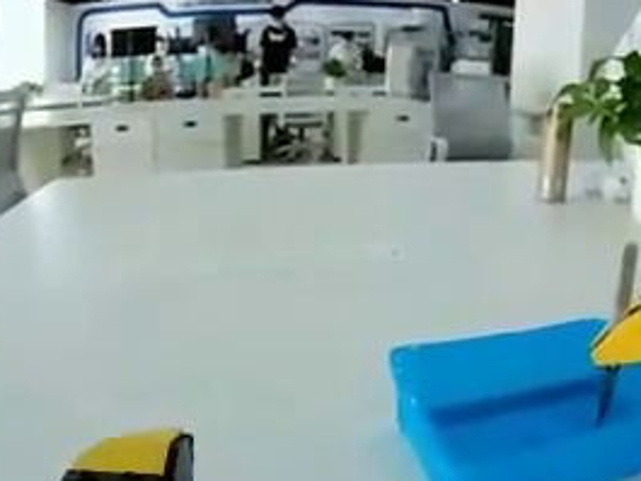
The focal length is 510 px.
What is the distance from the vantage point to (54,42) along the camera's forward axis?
5305 mm

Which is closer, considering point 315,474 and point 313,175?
point 315,474

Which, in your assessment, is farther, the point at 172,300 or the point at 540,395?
the point at 172,300

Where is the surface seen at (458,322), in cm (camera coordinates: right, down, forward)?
(12.7, 7.9, 46.2)

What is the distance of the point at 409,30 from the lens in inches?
182.38

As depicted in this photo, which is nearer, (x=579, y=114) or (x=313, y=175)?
(x=579, y=114)

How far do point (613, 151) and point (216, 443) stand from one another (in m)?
0.75

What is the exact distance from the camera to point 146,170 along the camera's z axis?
2.53 metres

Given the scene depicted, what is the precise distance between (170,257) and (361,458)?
0.42 metres

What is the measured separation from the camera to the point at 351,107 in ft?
9.21

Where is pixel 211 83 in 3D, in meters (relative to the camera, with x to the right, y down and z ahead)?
(-1.138, -1.507, 4.844)

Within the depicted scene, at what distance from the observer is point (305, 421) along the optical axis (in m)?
0.34

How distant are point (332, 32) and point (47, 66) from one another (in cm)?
355.0

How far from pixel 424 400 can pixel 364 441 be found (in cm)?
5.0

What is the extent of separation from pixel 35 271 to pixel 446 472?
572mm

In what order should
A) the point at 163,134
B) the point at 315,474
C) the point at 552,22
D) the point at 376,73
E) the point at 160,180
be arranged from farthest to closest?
the point at 376,73
the point at 552,22
the point at 163,134
the point at 160,180
the point at 315,474

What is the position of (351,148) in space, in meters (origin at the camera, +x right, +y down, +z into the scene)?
(0.182, -0.547, 3.025)

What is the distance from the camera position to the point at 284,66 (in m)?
4.85

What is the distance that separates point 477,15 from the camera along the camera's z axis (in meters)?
4.43

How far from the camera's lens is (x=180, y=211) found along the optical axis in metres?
0.83

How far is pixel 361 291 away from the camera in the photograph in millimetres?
537

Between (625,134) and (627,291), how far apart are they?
48.7 cm

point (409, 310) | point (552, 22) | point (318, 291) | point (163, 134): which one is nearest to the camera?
point (409, 310)
